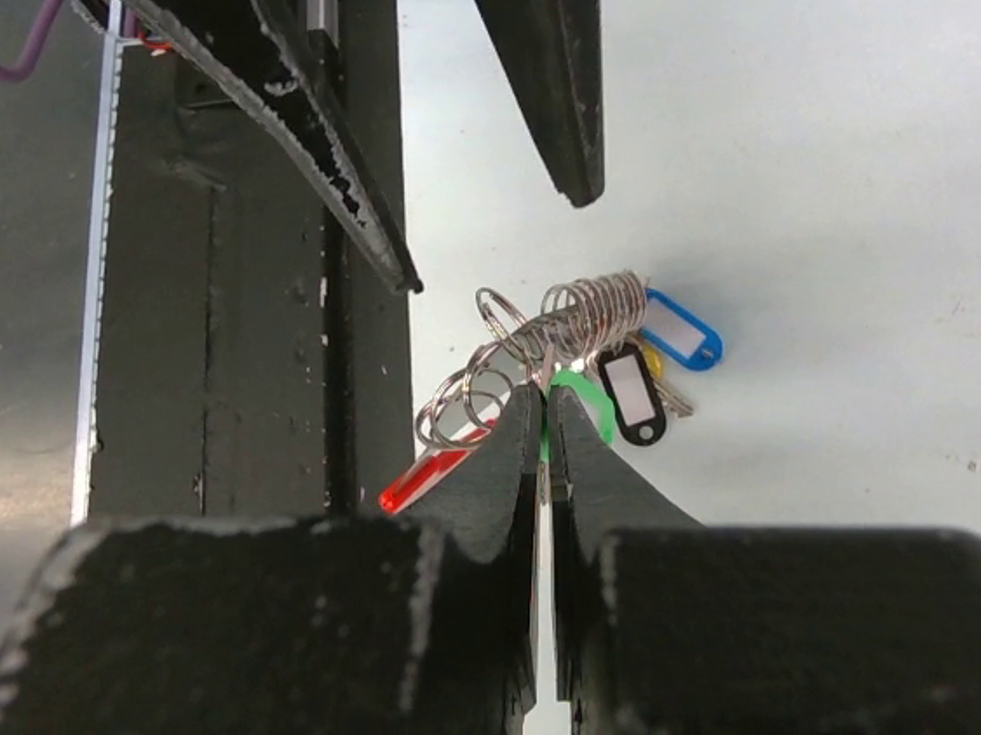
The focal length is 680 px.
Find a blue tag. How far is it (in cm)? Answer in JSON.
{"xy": [673, 330], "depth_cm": 32.0}
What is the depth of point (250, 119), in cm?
36.2
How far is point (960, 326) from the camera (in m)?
0.310
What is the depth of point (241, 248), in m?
0.346
